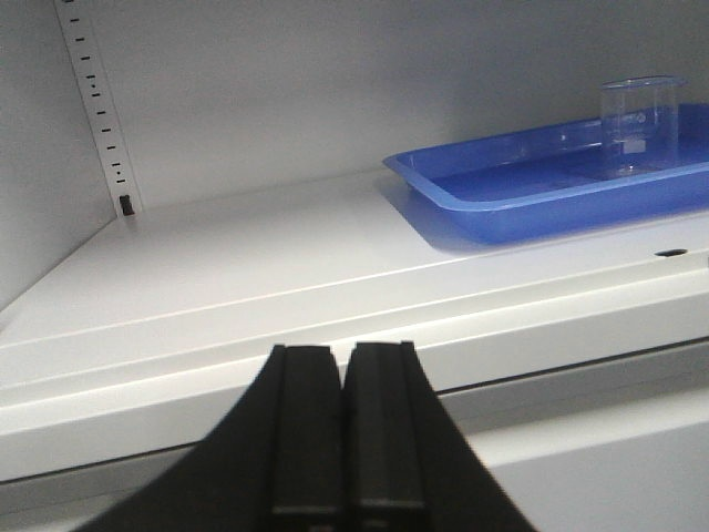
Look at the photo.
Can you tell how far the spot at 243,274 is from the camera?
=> 0.379 m
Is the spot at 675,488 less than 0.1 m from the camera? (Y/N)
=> N
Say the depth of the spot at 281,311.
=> 0.305 m
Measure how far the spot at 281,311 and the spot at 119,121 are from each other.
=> 0.430 m
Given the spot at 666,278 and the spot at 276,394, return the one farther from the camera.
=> The spot at 666,278
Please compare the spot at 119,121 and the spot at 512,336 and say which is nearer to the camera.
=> The spot at 512,336
